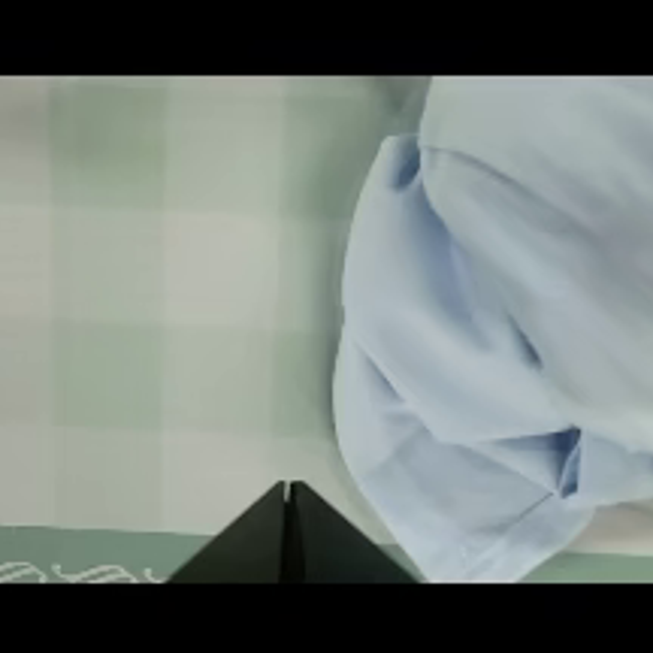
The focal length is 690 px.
i need the depth for the surface at <394, 548>
(in mm)
The depth is 273mm.

How much distance separates the camera from the surface at <234, 318> (mm)?
About 255mm.

the depth at the surface at <92, 255> (mm)?
It's roughly 247mm from the lens.

